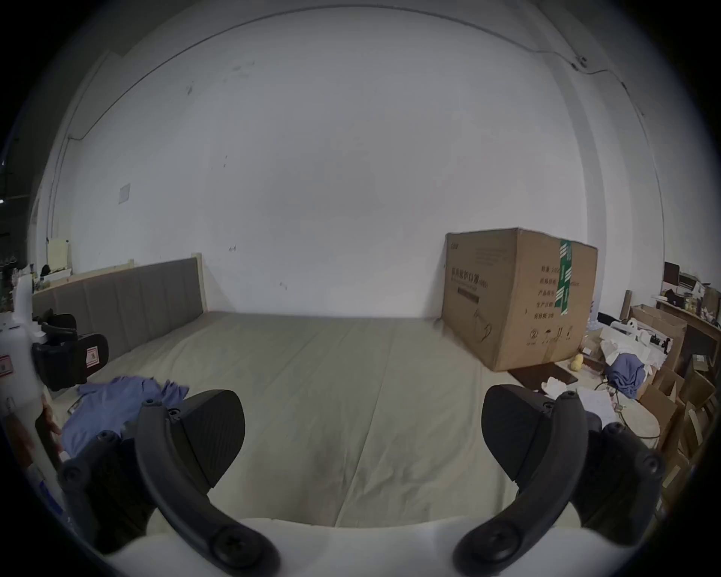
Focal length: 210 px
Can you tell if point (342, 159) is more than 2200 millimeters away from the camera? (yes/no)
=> no
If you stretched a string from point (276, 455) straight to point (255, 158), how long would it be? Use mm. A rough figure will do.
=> 1390 millimeters
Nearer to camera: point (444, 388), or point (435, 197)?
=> point (444, 388)
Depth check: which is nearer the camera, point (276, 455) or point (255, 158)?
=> point (276, 455)
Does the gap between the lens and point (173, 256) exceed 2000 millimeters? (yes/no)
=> no
